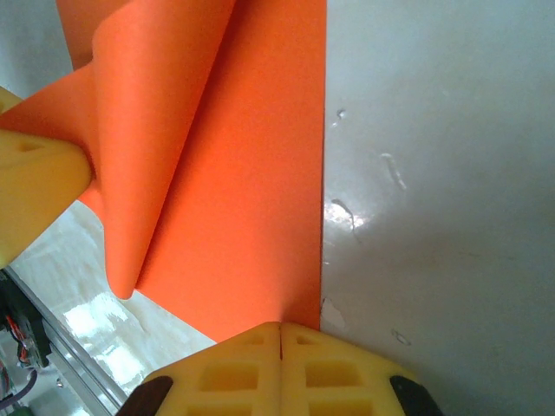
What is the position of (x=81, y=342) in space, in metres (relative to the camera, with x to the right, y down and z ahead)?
(-0.141, 0.094, 0.243)

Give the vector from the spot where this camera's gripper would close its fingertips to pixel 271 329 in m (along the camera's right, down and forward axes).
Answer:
(-0.002, -0.006, -0.010)

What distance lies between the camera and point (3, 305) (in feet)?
1.136

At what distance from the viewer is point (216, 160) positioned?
0.086m

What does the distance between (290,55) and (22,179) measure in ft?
0.259

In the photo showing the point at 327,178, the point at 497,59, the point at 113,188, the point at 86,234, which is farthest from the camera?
the point at 86,234

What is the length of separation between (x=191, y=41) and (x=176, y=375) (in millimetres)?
62

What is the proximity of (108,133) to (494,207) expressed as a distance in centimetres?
7.9

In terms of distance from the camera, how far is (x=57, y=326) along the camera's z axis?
27.8 centimetres

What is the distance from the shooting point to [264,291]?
0.299 feet

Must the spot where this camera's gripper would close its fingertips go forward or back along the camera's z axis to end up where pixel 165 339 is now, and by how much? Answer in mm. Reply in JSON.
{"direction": "forward", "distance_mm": 52}

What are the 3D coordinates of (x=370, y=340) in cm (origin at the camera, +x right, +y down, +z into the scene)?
(2.1, 2.8, 7.5)

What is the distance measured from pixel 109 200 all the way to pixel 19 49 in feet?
0.360

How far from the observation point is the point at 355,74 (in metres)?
0.059

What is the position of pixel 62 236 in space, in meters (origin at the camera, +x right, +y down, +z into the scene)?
(-0.122, 0.014, 0.192)

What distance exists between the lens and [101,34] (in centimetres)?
6.4

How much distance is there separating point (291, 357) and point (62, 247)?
183mm

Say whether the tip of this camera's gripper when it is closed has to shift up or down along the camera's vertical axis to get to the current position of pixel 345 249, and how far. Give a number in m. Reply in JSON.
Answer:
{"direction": "up", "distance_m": 0.027}

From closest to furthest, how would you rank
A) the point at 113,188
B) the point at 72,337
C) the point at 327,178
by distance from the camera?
the point at 327,178 → the point at 113,188 → the point at 72,337

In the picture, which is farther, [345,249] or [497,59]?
[345,249]

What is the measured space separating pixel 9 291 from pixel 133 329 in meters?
0.265

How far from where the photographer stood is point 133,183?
0.087m

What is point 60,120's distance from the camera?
9.8 cm

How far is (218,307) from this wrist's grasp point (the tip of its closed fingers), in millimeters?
25

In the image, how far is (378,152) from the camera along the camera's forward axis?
61 millimetres

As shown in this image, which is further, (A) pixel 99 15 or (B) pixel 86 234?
(B) pixel 86 234
